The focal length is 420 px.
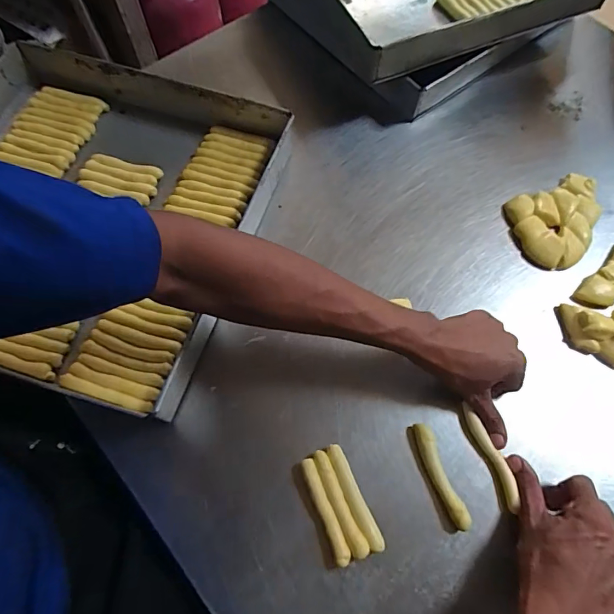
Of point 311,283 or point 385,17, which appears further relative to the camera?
point 385,17

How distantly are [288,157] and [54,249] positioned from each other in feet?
1.256

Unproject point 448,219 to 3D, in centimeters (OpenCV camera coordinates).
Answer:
(18.9, -11.6, 56.1)

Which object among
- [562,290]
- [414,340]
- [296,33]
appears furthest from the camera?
[296,33]

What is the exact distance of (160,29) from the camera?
1451 millimetres

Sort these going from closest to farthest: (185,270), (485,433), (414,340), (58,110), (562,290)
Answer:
1. (185,270)
2. (414,340)
3. (485,433)
4. (562,290)
5. (58,110)

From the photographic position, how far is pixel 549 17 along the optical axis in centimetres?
59.5

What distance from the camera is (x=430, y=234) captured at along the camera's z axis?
55.3 cm

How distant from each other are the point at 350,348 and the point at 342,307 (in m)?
0.131

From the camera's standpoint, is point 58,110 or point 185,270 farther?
point 58,110

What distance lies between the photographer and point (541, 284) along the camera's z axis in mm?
520

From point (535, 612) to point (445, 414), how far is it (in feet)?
0.591

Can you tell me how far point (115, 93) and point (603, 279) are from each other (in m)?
0.708

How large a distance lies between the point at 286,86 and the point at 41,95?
0.355 meters

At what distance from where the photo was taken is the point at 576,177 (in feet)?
1.875

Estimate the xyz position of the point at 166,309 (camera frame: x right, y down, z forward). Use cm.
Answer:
(-15.9, 0.3, 48.4)

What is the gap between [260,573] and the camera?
1.319 ft

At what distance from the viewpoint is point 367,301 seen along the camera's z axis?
38.6 cm

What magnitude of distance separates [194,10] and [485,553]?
169.6cm

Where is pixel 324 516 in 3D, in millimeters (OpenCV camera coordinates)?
(17, 201, 408)

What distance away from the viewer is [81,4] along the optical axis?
137.2 centimetres

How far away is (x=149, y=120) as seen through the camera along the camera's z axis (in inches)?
24.66

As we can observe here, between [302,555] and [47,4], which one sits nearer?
[302,555]
